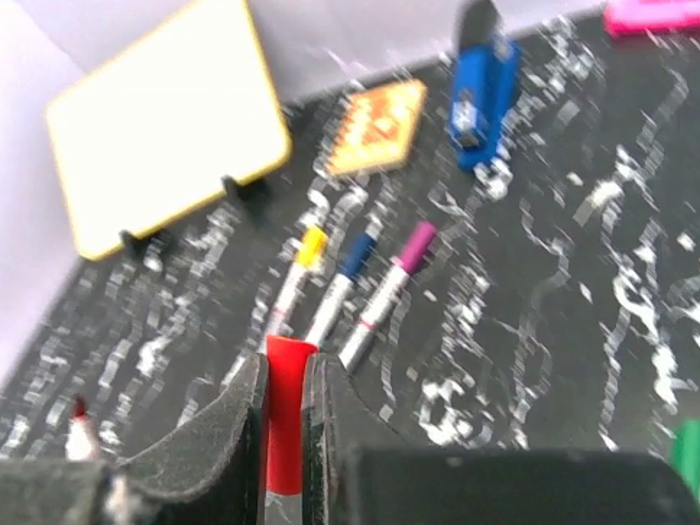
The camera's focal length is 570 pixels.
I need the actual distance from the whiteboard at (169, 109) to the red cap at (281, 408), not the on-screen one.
0.567 m
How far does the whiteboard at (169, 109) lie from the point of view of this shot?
0.636 m
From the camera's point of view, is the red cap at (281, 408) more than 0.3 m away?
no
